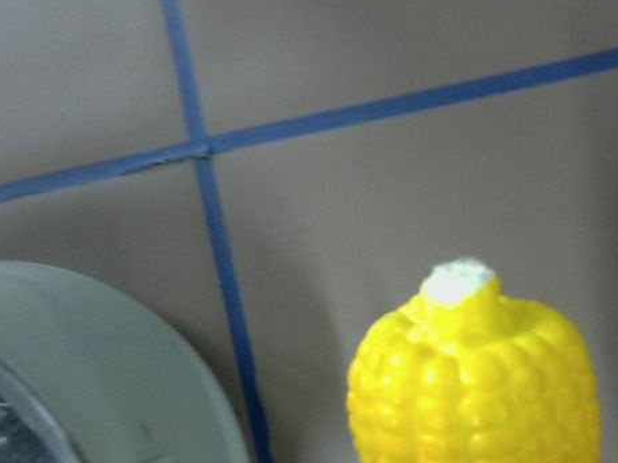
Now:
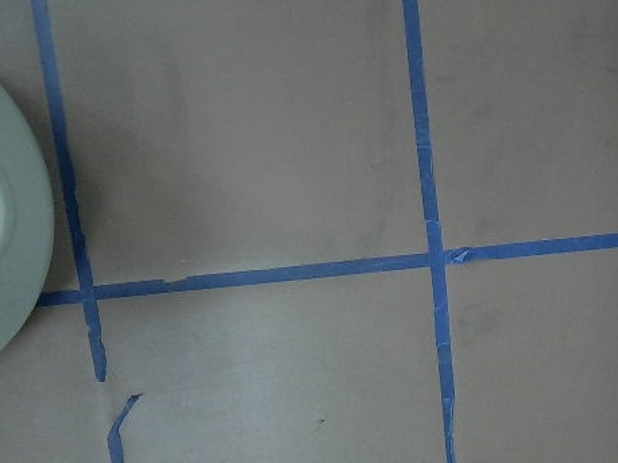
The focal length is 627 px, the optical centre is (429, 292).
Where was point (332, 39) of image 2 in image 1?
[577, 244]
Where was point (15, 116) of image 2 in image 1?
[210, 384]
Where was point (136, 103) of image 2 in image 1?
[341, 340]
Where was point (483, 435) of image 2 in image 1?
out of view
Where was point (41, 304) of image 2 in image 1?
out of view
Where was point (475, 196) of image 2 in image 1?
out of view
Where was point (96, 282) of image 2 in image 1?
out of view
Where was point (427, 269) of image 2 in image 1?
out of view
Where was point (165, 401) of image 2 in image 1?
out of view
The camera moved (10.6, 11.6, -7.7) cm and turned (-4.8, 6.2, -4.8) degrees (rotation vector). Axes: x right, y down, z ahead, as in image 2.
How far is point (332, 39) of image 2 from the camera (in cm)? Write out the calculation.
In image 1: (577, 244)
Lens distortion: small
With the camera's turn undone = (577, 244) rotated by (4.8, -6.2, 4.8) degrees = (514, 202)
Shift in x = 514 - 332 = 182 px
Pixels from centre = 514 - 429 = 85 px
Depth = (focal length * move right - pixels from centre * move ahead) / shift = (627 * 10.6 - 85 * (-7.7)) / 182 = (6646.2 - (-654.5)) / 182 = 7300.7 / 182 = 40.1 cm
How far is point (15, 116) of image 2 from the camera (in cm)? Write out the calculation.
In image 1: (210, 384)
Lens distortion: small
With the camera's turn undone = (210, 384) rotated by (4.8, -6.2, 4.8) degrees = (128, 312)
Shift in y = 312 - 116 = 196 px
Pixels from centre = 312 - 292 = 20 px
Depth = (focal length * move down - pixels from centre * move ahead) / shift = (627 * 11.6 - 20 * (-7.7)) / 196 = (7273.2 - (-154)) / 196 = 7427.2 / 196 = 37.9 cm
